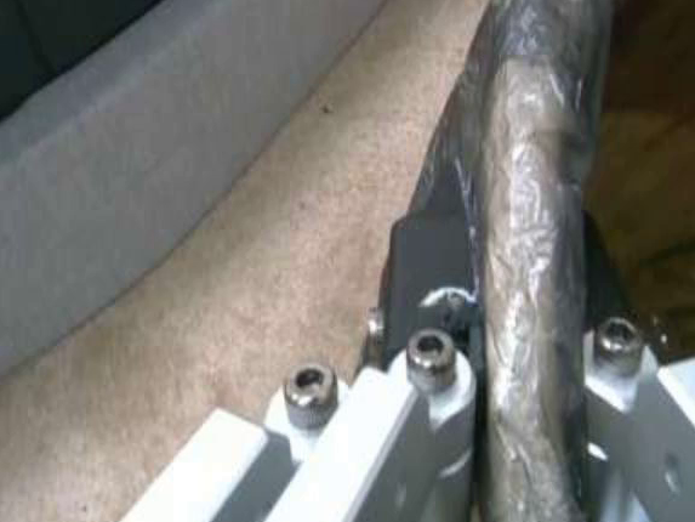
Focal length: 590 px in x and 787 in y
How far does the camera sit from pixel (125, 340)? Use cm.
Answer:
Roughly 59.9 cm.
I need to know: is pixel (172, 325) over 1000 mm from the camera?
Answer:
no
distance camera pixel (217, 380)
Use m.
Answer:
About 0.570 m.
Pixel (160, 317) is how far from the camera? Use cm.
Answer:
That's 61.1 cm.
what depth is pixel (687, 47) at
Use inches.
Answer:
The depth is 7.7 in.
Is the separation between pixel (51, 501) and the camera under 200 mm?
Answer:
no
